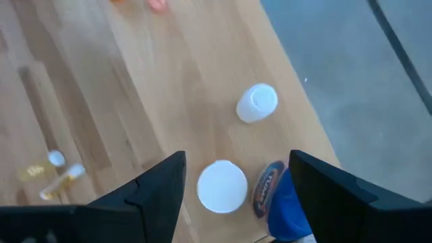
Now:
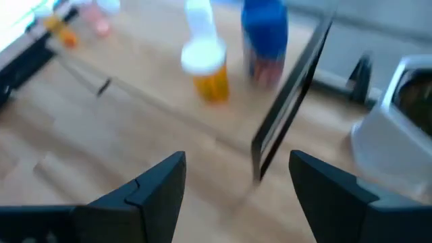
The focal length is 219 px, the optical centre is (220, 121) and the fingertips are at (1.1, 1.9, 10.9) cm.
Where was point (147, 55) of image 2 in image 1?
[183, 74]
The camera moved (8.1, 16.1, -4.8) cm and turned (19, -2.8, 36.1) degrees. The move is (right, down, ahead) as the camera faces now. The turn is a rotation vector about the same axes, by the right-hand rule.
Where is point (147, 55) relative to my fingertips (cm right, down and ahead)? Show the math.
Same point in image 1: (183, 74)
Lens distortion: small
Corrected for the turn = (183, 74) rotated by (-19, 2.8, -36.1) degrees = (195, 170)
Disparity in y = 170 - 55 = 115 px
Pixels from centre = 170 - 121 = 49 px
Depth = (focal length × move down - pixels from centre × move ahead) / disparity = (219 × 16.1 - 49 × (-4.8)) / 115 = (3525.9 - (-235.2)) / 115 = 3761.1 / 115 = 32.7 cm
Right of the camera = (x - centre x) × depth / focal length = (147 - 220) × 32.7 / 219 = -10.9 cm
Down from the camera = (y - centre y) × depth / focal length = (55 - 121) × 32.7 / 219 = -9.9 cm
From the fingertips = (right, down, depth) - fingertips = (-10.9, -9.9, 32.7) - (1.1, 1.9, 10.9) = (-12.0, -11.8, 21.8) cm
Between the fingers? no
